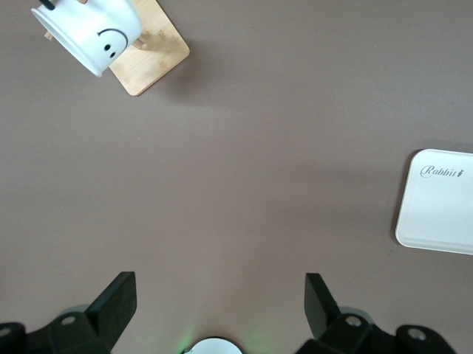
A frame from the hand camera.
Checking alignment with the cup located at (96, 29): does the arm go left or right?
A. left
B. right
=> A.
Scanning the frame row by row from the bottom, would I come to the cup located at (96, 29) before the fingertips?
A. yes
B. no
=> B.
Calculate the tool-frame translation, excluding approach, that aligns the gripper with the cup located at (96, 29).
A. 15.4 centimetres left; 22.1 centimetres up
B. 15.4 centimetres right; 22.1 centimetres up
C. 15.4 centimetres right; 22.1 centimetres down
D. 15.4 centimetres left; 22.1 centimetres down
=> A.
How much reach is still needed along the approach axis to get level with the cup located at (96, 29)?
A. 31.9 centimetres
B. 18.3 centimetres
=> B.
